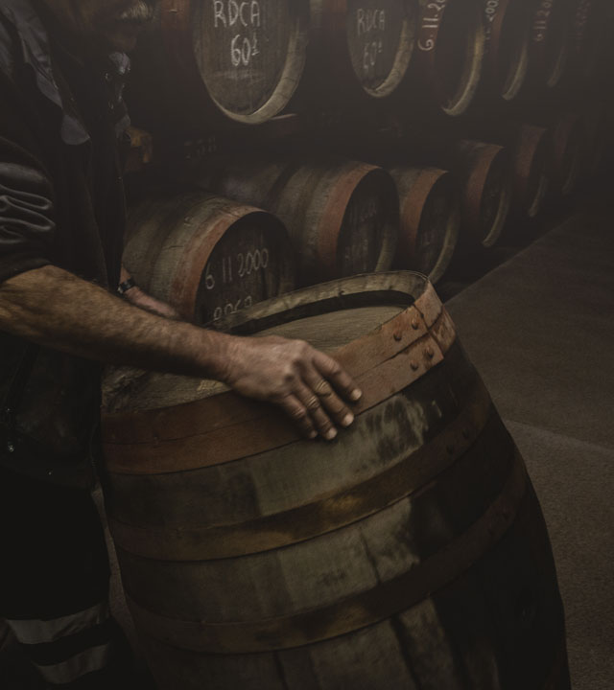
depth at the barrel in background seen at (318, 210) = 3.57 metres
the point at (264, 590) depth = 1.54 metres
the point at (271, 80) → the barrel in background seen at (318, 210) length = 0.50 metres
